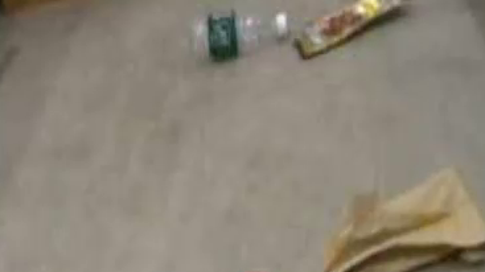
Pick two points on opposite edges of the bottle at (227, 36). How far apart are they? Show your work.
Actual span ≈ 18.0 cm
Endpoints: (192, 36), (288, 36)
Span in the image = 288 - 192 = 96 px
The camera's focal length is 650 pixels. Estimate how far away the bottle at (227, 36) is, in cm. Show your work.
Distance from the camera = focal length * actual span / span in the image = 650 * 18.0 / 96 = 121.9 cm
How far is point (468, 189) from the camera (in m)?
0.788
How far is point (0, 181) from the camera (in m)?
1.109
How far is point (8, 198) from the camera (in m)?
1.057
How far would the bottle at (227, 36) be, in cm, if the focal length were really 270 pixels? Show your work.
Distance from the camera = focal length * actual span / span in the image = 270 * 18.0 / 96 = 50.6 cm
